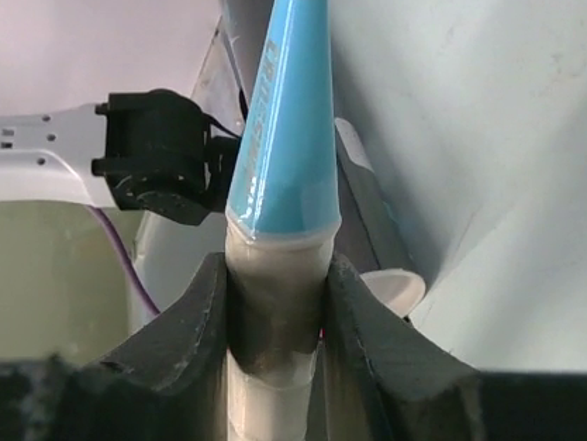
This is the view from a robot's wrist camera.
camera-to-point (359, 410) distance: 7.3 cm.
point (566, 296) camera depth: 23.4 cm.
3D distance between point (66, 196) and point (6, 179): 4.1 cm.
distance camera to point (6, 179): 37.5 cm.
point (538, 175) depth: 25.1 cm.
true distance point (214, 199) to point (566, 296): 25.5 cm.
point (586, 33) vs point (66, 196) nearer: Point (586, 33).
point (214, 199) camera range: 41.3 cm.
